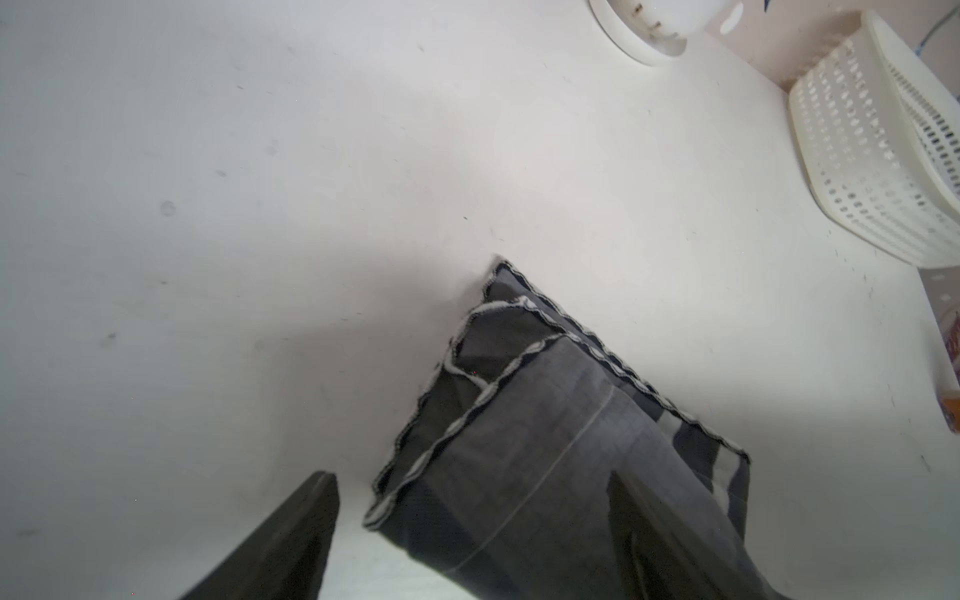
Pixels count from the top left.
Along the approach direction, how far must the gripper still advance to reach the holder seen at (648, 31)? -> 28.7 centimetres
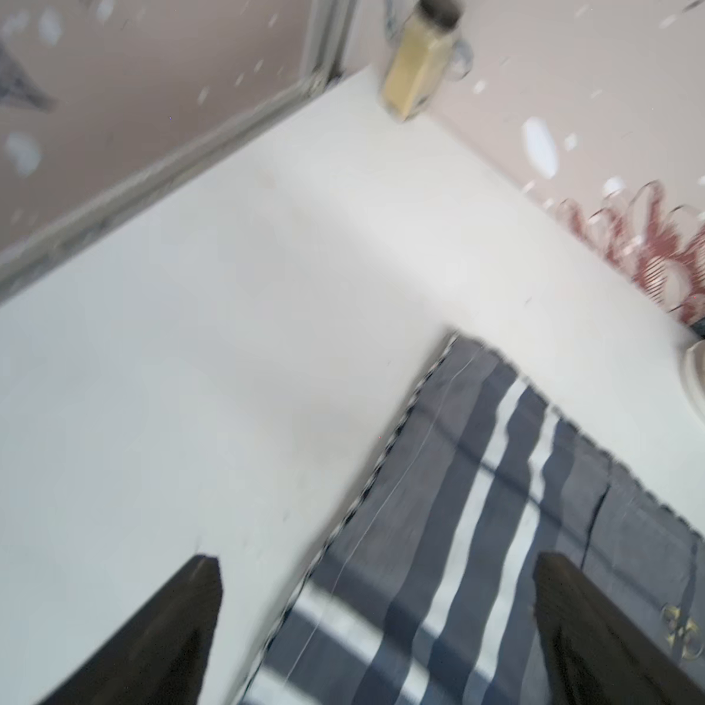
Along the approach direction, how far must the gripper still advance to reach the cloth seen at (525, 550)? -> 12.9 centimetres
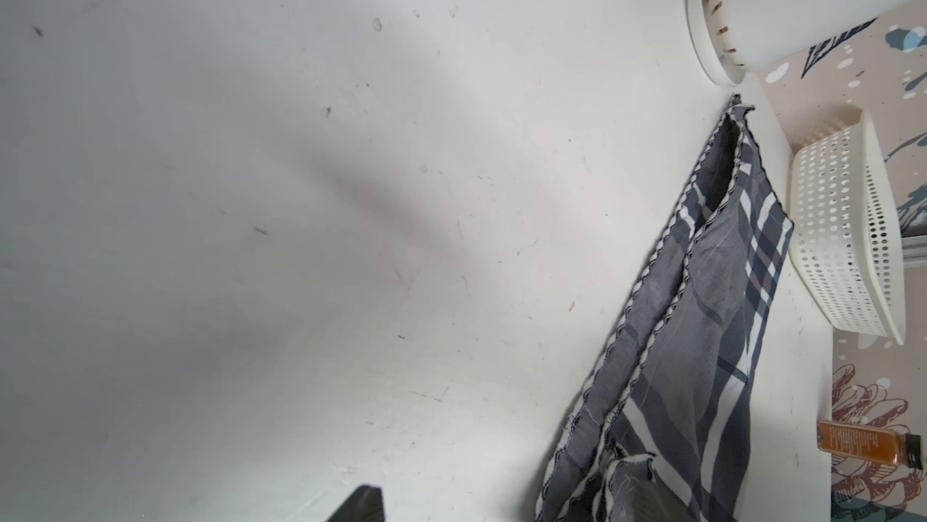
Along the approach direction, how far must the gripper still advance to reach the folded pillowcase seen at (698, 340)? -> 19.6 centimetres
